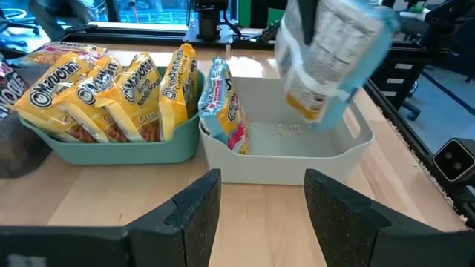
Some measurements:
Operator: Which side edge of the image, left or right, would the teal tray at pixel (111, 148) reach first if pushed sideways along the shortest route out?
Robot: Left
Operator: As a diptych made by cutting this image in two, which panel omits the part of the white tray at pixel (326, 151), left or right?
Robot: Left
